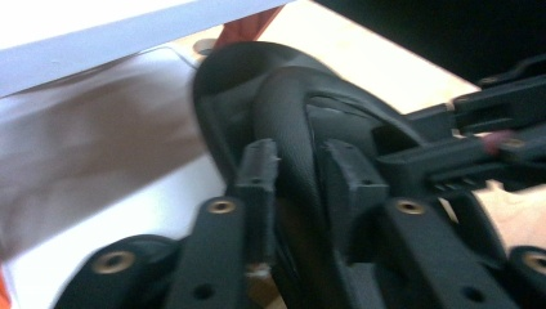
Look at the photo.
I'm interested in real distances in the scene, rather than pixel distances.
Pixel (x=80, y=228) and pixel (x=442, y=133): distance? Just about 248mm.
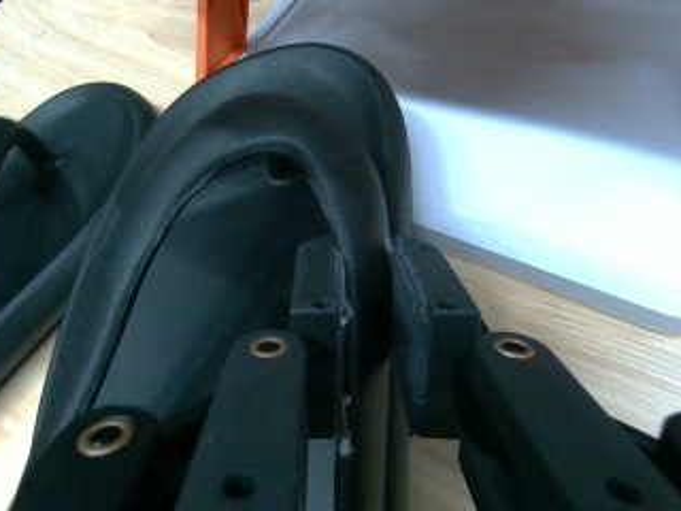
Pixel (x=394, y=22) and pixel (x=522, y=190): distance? Just about 125mm.
